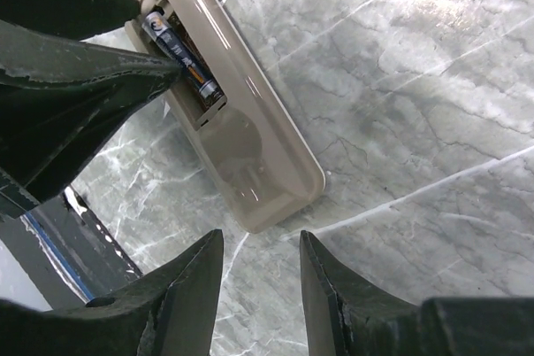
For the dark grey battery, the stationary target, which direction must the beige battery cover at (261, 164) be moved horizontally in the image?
left
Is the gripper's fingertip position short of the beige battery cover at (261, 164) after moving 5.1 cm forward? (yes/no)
No.
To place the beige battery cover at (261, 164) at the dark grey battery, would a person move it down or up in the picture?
up
